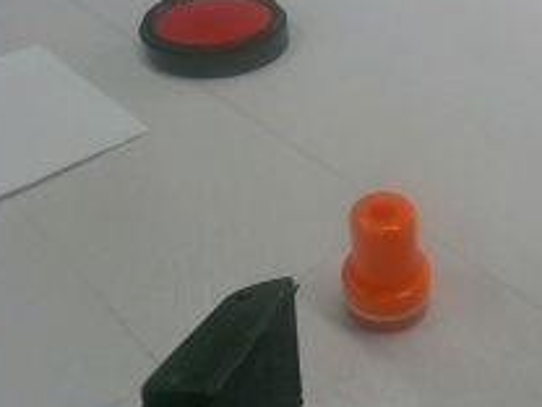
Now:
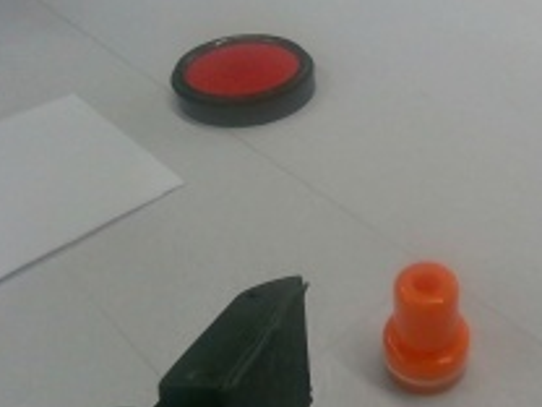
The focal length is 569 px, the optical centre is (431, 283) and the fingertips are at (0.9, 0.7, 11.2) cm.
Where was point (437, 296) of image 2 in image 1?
[392, 224]
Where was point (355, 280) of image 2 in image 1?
[319, 224]
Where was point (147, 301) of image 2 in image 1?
[105, 242]
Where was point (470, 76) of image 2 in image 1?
[448, 34]
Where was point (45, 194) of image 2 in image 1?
[4, 139]
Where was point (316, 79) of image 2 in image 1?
[290, 33]
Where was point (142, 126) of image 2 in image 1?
[107, 76]
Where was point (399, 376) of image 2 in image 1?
[358, 313]
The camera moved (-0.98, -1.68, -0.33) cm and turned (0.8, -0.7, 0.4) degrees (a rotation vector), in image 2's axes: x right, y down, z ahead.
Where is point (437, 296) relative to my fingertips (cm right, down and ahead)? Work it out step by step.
Same point in image 1: (392, 224)
Lens distortion: small
With the camera's turn undone = (392, 224) rotated by (-0.8, 0.7, -0.4) degrees = (399, 232)
Disparity in y = 232 − 296 = -64 px
Pixels from centre = 232 − 283 = -51 px
Depth = (focal length × move down − pixels from centre × move ahead) ÷ disparity = (569 × (-1.68) − (-51) × (-0.33)) ÷ (-64) = (-955.92 − 16.83) ÷ (-64) = -972.75 ÷ (-64) = 15.2 cm
Right of the camera = (x − centre x) × depth ÷ focal length = (437 − 431) × 15.2 ÷ 569 = 0.2 cm
Down from the camera = (y − centre y) × depth ÷ focal length = (296 − 283) × 15.2 ÷ 569 = 0.3 cm
From the fingertips = (right, down, depth) − fingertips = (0.2, 0.3, 15.2) − (0.9, 0.7, 11.2) = (-0.7, -0.4, 4.0) cm
Would the fingertips close on that exact spot? no
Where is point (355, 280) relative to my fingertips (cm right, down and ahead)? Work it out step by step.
Same point in image 1: (319, 224)
Lens distortion: small
With the camera's turn undone = (319, 224) rotated by (-0.8, 0.7, -0.4) degrees = (326, 233)
Disparity in y = 233 − 280 = -47 px
Pixels from centre = 233 − 283 = -50 px
Depth = (focal length × move down − pixels from centre × move ahead) ÷ disparity = (569 × (-1.68) − (-50) × (-0.33)) ÷ (-47) = (-955.92 − 16.5) ÷ (-47) = -972.42 ÷ (-47) = 20.7 cm
Right of the camera = (x − centre x) × depth ÷ focal length = (355 − 431) × 20.7 ÷ 569 = -2.8 cm
Down from the camera = (y − centre y) × depth ÷ focal length = (280 − 283) × 20.7 ÷ 569 = -0.1 cm
From the fingertips = (right, down, depth) − fingertips = (-2.8, -0.1, 20.7) − (0.9, 0.7, 11.2) = (-3.7, -0.8, 9.5) cm
Would the fingertips close on that exact spot? no
